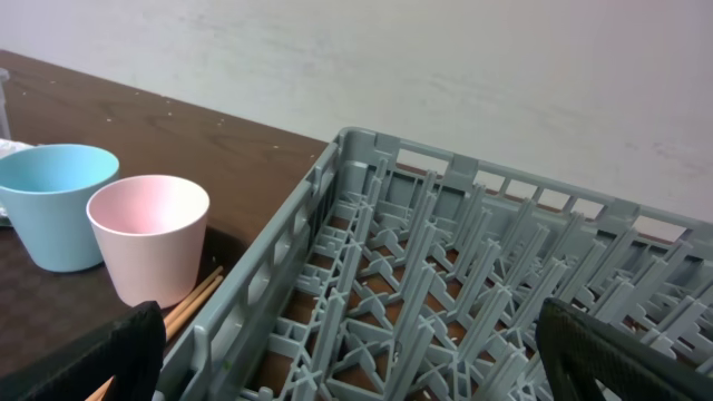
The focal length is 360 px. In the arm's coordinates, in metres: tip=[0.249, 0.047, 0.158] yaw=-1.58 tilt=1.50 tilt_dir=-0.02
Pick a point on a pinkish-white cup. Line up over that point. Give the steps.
Pinkish-white cup: pixel (147, 211)
Where the gripper would land: below the image
Error right in the image ≈ -0.149 m
Error up in the image ≈ 0.178 m
Image right, in the arm's axes = (cos(yaw), sin(yaw)) = (cos(-1.58), sin(-1.58)) = (-0.009, -1.000)
Image up, in the arm's axes = (-sin(yaw), cos(yaw)) = (1.000, -0.009)
Move = error right × image right + error up × image up = -0.149 × (-0.009, -1.000) + 0.178 × (1.000, -0.009) = (0.179, 0.147) m
Target = tip + move = (0.249, 0.047) + (0.179, 0.147) = (0.428, 0.194) m
Distance to move = √(0.179² + 0.147²) = 0.232 m
Lined up before moving (within 0.02 m)? 0.232 ≥ 0.02, so no
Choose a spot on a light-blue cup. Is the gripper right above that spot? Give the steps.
Light-blue cup: pixel (52, 174)
Where the gripper would land: below the image
Error right in the image ≈ -0.231 m
Error up in the image ≈ 0.195 m
Image right, in the arm's axes = (cos(yaw), sin(yaw)) = (cos(-1.58), sin(-1.58)) = (-0.009, -1.000)
Image up, in the arm's axes = (-sin(yaw), cos(yaw)) = (1.000, -0.009)
Move = error right × image right + error up × image up = -0.231 × (-0.009, -1.000) + 0.195 × (1.000, -0.009) = (0.197, 0.229) m
Target = tip + move = (0.249, 0.047) + (0.197, 0.229) = (0.446, 0.276) m
Distance to move = √(0.197² + 0.229²) = 0.302 m
Lined up (within 0.02 m)? 0.302 ≥ 0.02, so no
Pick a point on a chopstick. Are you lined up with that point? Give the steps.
Chopstick: pixel (176, 318)
Where the gripper would land: below the image
Error right in the image ≈ -0.109 m
Error up in the image ≈ 0.129 m
Image right, in the arm's axes = (cos(yaw), sin(yaw)) = (cos(-1.58), sin(-1.58)) = (-0.009, -1.000)
Image up, in the arm's axes = (-sin(yaw), cos(yaw)) = (1.000, -0.009)
Move = error right × image right + error up × image up = -0.109 × (-0.009, -1.000) + 0.129 × (1.000, -0.009) = (0.130, 0.108) m
Target = tip + move = (0.249, 0.047) + (0.130, 0.108) = (0.379, 0.155) m
Distance to move = √(0.130² + 0.108²) = 0.169 m
Lined up (within 0.02 m)? 0.169 ≥ 0.02, so no
